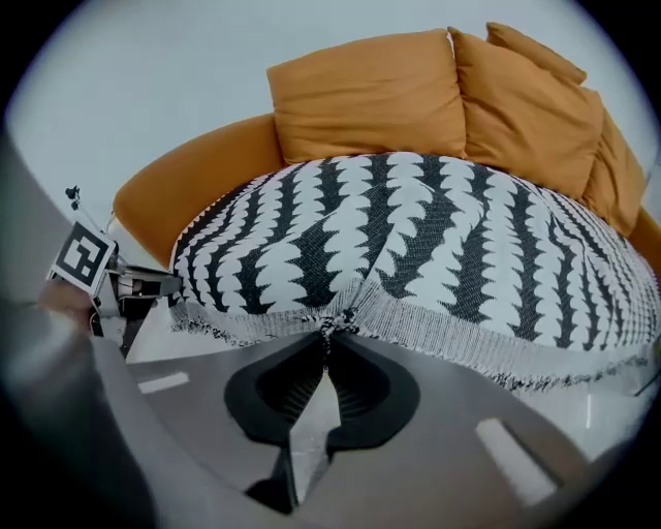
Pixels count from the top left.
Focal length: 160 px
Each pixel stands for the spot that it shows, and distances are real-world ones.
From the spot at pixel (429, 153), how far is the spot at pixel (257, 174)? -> 44.8 centimetres
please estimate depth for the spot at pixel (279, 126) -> 35.0 centimetres
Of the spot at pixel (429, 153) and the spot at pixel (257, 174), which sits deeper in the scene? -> the spot at pixel (257, 174)
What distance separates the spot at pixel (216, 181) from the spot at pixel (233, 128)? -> 16.6 centimetres
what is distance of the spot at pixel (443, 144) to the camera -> 26.2 centimetres
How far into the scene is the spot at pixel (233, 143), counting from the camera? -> 30.1 centimetres
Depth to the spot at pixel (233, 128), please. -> 30.1 centimetres
